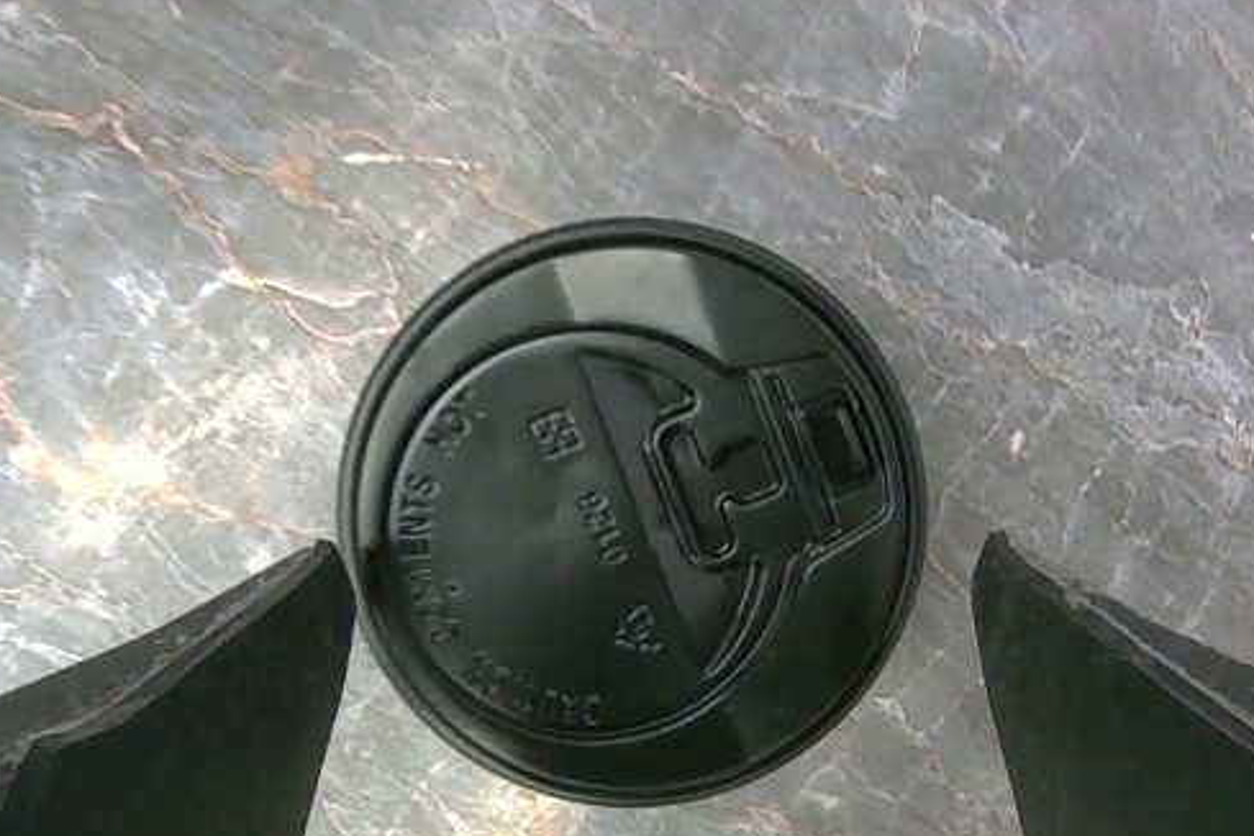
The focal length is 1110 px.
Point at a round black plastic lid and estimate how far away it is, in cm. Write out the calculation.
Pixel: (634, 485)
Edges: (559, 229), (710, 793)
Size in pixels = sqrt((710 - 559)^2 + (793 - 229)^2) = 584 px
True size: about 8.5 cm
Depth = focal length * true size / size in pixels = 1110 * 8.5 / 584 = 16.2 cm
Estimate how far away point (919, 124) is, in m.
0.260
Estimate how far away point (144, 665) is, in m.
0.100
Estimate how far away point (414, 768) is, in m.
0.263
